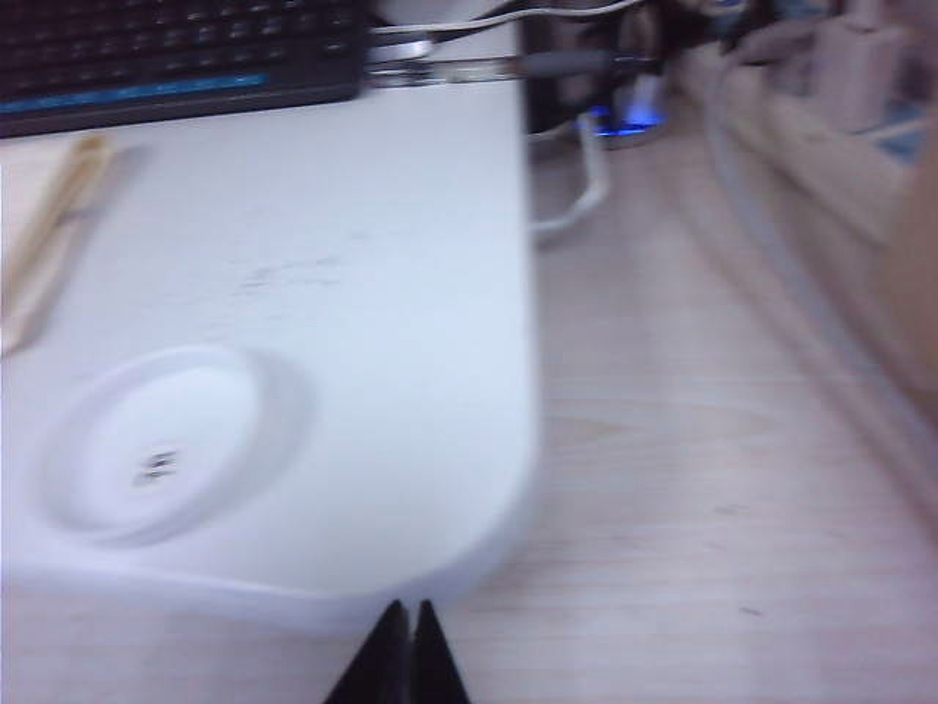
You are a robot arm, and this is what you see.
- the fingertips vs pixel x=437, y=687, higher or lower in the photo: higher
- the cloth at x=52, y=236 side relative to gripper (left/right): left
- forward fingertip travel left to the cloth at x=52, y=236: 19.7 centimetres
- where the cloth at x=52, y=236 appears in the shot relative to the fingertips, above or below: above
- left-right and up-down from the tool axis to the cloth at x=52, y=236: left: 17.2 centimetres, then down: 2.4 centimetres
